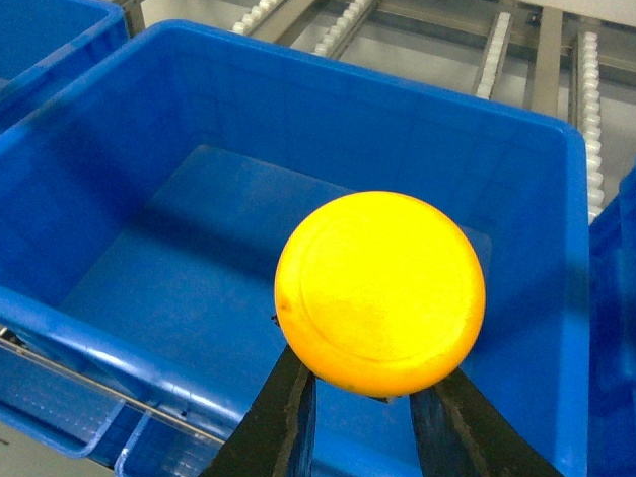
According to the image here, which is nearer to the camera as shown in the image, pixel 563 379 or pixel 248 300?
pixel 563 379

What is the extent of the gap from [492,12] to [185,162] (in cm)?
74.7

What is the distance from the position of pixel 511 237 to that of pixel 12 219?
1.461 feet

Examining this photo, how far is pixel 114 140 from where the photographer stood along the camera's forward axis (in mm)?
405

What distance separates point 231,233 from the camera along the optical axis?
1.523 feet

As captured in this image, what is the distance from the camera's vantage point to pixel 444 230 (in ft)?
0.24

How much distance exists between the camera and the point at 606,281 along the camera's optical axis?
0.30 metres

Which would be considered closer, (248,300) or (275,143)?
(248,300)

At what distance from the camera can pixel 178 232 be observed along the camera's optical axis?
0.46 meters

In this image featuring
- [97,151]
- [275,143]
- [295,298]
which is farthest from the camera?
[275,143]

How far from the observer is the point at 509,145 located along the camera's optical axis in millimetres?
373

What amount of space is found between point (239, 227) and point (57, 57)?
236mm

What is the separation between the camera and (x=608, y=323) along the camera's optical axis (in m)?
0.28

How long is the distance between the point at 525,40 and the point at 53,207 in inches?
34.29

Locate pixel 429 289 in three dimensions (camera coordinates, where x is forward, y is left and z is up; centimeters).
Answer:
(6.9, -1.9, -0.9)

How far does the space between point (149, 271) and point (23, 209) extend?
0.13 metres

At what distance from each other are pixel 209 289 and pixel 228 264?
0.116 feet

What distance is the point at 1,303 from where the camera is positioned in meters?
0.23

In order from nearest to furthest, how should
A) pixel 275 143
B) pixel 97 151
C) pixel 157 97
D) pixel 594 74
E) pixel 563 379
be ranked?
pixel 563 379
pixel 97 151
pixel 157 97
pixel 275 143
pixel 594 74

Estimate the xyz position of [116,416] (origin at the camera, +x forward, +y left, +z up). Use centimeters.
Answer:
(68.0, 34.2, -30.2)

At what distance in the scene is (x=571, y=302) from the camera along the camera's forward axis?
247 mm

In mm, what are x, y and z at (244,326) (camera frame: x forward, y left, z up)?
(400, 72, -87)
